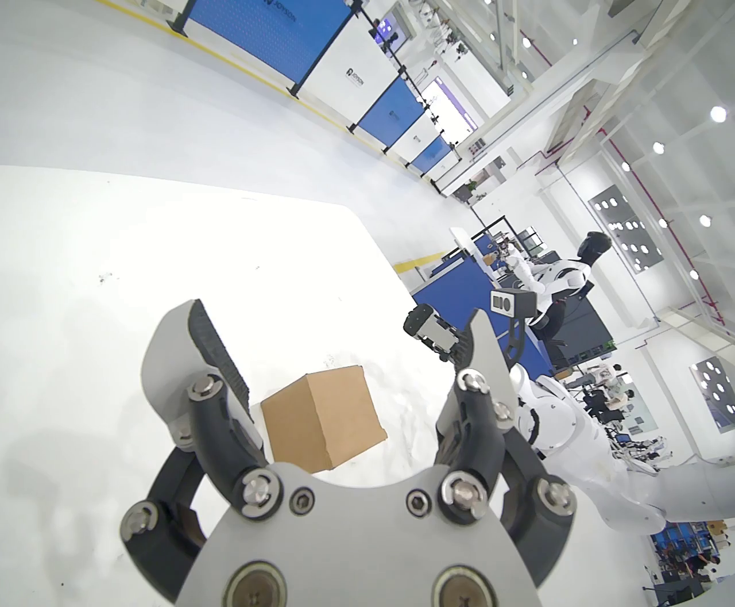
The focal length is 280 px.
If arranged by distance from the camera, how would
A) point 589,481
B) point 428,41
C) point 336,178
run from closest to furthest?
point 589,481 < point 336,178 < point 428,41

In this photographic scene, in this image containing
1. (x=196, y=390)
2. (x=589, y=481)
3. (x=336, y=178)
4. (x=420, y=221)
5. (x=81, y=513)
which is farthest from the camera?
(x=420, y=221)

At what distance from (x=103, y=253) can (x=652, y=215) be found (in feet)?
28.288

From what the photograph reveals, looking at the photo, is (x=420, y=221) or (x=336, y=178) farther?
(x=420, y=221)

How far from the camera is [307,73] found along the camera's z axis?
301.8 cm

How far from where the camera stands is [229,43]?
2.340 m

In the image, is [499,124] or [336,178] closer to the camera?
[336,178]

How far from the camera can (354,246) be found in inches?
25.36

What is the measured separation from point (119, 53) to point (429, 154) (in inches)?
236.43

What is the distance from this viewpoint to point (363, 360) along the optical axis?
17.85 inches

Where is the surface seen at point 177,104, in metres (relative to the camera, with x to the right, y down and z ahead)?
(-1.070, -1.225, 1.540)

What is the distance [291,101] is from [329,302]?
3.536 m

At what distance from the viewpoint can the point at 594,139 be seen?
230.98 inches

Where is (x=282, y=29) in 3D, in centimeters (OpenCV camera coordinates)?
(-71.6, -267.9, 244.7)

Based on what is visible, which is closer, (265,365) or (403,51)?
(265,365)

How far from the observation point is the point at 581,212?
606.7 centimetres

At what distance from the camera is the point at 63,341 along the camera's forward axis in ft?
0.639

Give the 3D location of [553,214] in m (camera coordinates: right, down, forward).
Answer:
(4.682, -2.306, 6.366)

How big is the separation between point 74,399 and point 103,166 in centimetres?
133.0

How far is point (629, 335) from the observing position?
6021mm

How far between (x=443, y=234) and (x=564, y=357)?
3455 millimetres

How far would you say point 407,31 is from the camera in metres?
5.291

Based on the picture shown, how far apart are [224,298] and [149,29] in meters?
2.748
